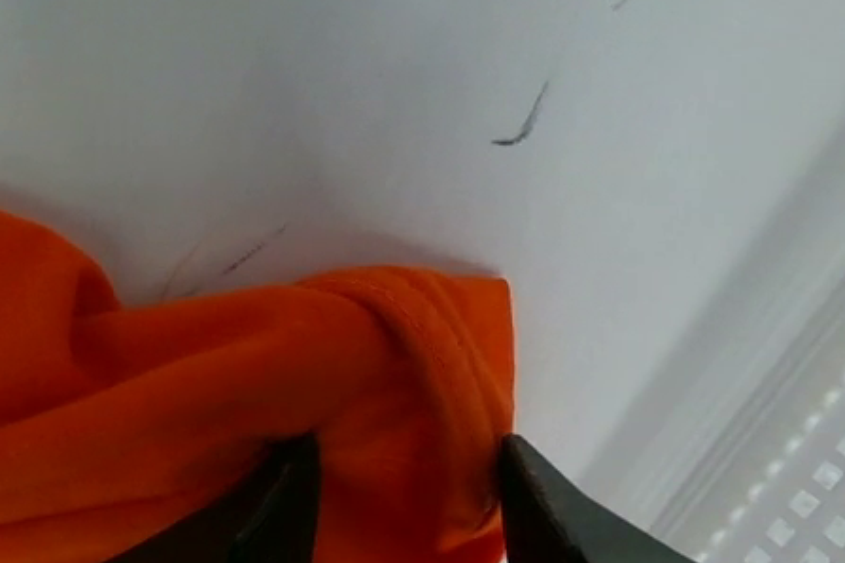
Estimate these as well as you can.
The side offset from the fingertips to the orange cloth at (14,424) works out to 2.2 in left.
